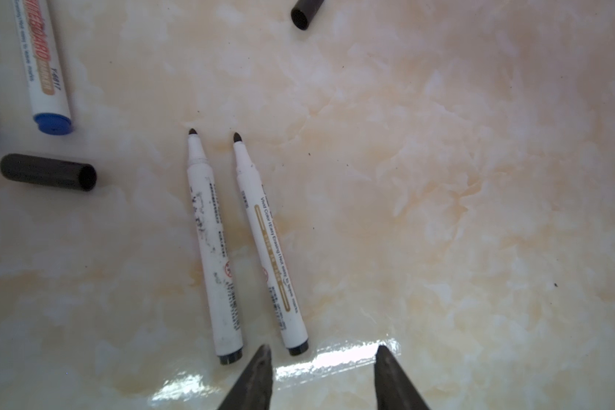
Operator: To put the white pen seen at (295, 335) where the black cap seen at (50, 172) is, should it go right or left in the photo? Format: JSON
Robot: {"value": "left"}
Operator: Taking the white pen seen at (295, 335) as the fixed target, in which direction, right or left, must the blue pen cap seen at (55, 124) travel within the frame? Format: JSON
Robot: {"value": "right"}
Operator: Quick question: up or down in the image to get the gripper closer to the blue pen cap seen at (55, 124)? Format: JSON
Robot: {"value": "up"}
Operator: If someone slid the black cap seen at (50, 172) over to the white pen seen at (295, 335), would it travel up or down in the frame? Format: JSON
Robot: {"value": "down"}
Operator: Would moving the gripper ahead by 2.6 centimeters leave its fingertips short of the black cap seen at (50, 172)? Format: JSON
Robot: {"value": true}
